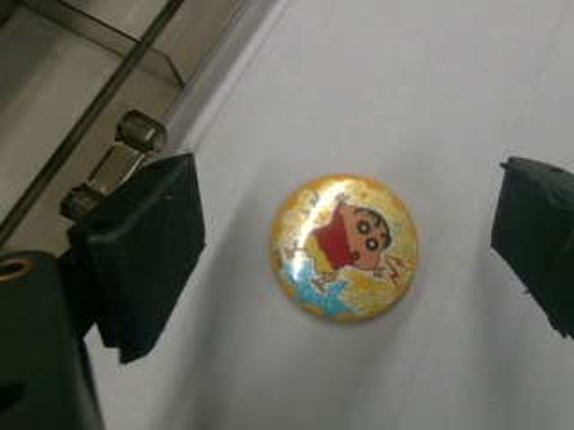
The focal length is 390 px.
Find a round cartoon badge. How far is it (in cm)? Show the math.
Location: (345, 237)
Opposite edges: (271, 247), (417, 247)
Size in pixels = 417 - 271 = 146 px
Real size: about 4.2 cm
Distance from the camera = focal length * real size / size in pixels = 390 * 4.2 / 146 = 11.2 cm
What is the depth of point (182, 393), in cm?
10.7
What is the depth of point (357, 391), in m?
0.108
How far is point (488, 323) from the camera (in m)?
0.114
